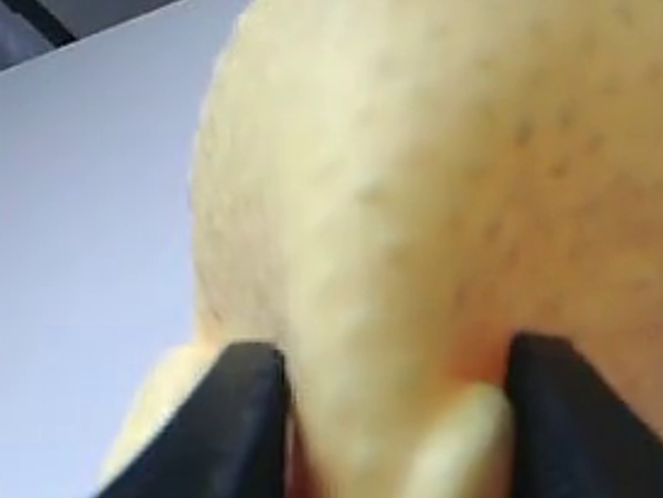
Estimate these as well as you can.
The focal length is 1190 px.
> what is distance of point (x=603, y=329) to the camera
~12.0 centimetres
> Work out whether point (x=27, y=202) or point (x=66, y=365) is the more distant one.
point (x=27, y=202)
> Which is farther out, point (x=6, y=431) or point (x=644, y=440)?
point (x=6, y=431)
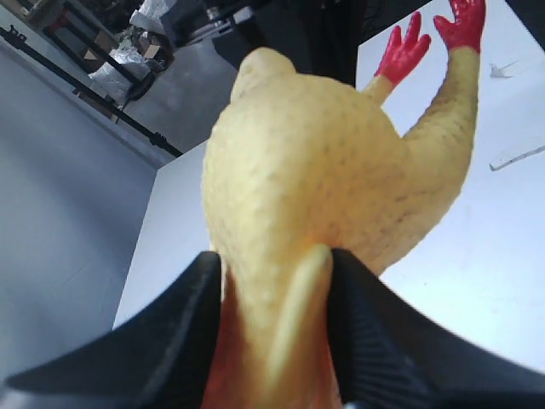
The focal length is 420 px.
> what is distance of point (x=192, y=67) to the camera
~308.5 centimetres
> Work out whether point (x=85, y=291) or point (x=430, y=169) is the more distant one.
point (x=85, y=291)
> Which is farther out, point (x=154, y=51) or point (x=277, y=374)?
point (x=154, y=51)
